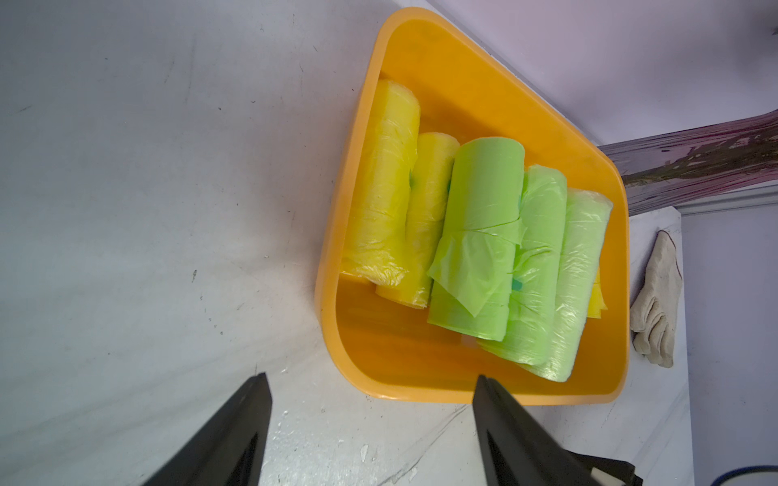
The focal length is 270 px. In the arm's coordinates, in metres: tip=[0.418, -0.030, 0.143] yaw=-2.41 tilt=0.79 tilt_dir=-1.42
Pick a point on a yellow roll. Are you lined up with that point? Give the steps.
Yellow roll: pixel (430, 176)
Going straight down, the gripper lands at: (335, 361)
Gap right in the picture ~ 0.080 m
Gap up in the picture ~ 0.115 m
Picture right, in the arm's axes = (cos(yaw), sin(yaw)) = (cos(-2.41), sin(-2.41)) = (-0.744, -0.668)
Picture up, in the arm's axes = (-sin(yaw), cos(yaw)) = (0.668, -0.744)
Move = gap right * picture right + gap up * picture up = 0.080 * (-0.744, -0.668) + 0.115 * (0.668, -0.744) = (0.017, -0.139) m
Goal = tip + move = (0.418, -0.030) + (0.017, -0.139) = (0.435, -0.169) m
Length of the move = sqrt(0.017**2 + (-0.139)**2) = 0.140 m
Lined up (within 0.02 m)? 0.140 >= 0.02, so no
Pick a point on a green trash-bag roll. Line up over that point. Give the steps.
Green trash-bag roll: pixel (590, 206)
Going straight down, the gripper lands at: (335, 361)
Gap right in the picture ~ 0.194 m
Gap up in the picture ~ 0.093 m
Picture right, in the arm's axes = (cos(yaw), sin(yaw)) = (cos(-2.41), sin(-2.41)) = (-0.744, -0.668)
Picture up, in the arm's axes = (-sin(yaw), cos(yaw)) = (0.668, -0.744)
Move = gap right * picture right + gap up * picture up = 0.194 * (-0.744, -0.668) + 0.093 * (0.668, -0.744) = (-0.082, -0.199) m
Goal = tip + move = (0.418, -0.030) + (-0.082, -0.199) = (0.336, -0.229) m
Length of the move = sqrt((-0.082)**2 + (-0.199)**2) = 0.215 m
Already lined up (within 0.02 m)? 0.215 >= 0.02, so no
